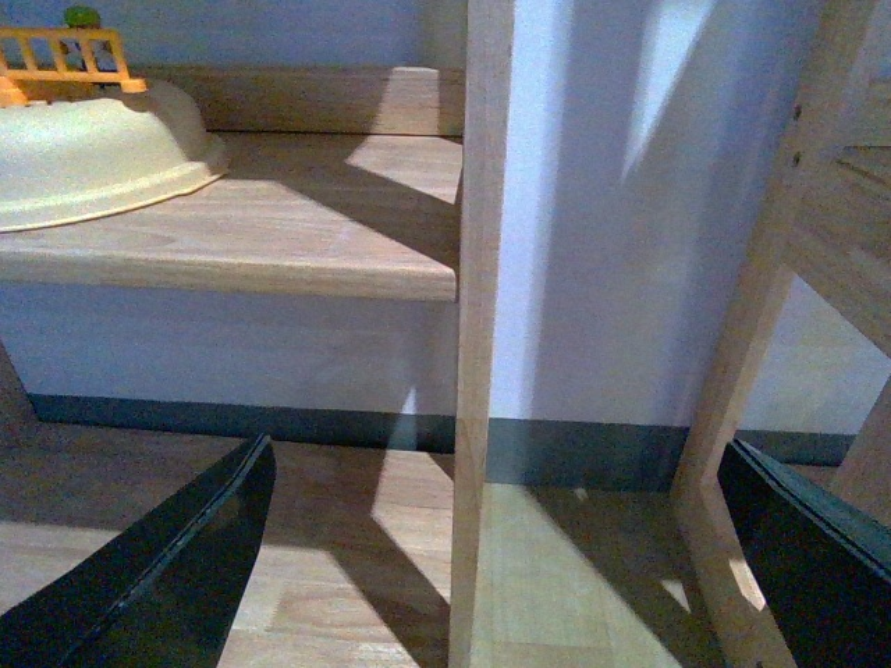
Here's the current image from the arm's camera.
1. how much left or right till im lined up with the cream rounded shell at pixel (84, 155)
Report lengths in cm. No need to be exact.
20 centimetres to the left
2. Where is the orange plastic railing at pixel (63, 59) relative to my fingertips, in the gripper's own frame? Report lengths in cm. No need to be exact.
24 centimetres to the left, then 5 centimetres up, then 30 centimetres forward
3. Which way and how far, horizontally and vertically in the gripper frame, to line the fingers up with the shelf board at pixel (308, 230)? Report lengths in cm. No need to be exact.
8 centimetres to the left, then 3 centimetres down
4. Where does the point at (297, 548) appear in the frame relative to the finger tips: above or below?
below
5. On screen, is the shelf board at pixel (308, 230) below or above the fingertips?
above
